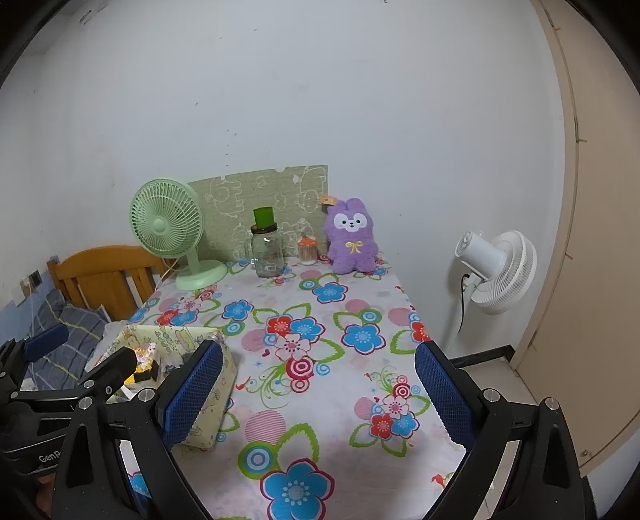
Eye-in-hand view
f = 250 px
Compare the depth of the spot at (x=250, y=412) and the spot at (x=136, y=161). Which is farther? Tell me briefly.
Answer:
I think the spot at (x=136, y=161).
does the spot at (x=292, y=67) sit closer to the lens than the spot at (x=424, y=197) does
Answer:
Yes
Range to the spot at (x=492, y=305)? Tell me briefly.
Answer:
Estimated at 24 in.
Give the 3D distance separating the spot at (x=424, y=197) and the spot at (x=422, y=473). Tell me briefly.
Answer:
My estimate is 29 in.
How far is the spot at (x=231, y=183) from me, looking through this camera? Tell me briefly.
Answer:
The depth is 27 in.
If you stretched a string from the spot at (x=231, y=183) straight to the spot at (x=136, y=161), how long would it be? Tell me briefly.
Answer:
15 in
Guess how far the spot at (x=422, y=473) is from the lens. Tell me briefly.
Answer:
The camera is 8 in from the spot at (x=422, y=473).
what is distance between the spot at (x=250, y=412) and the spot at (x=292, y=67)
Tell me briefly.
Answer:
Approximately 33 in.
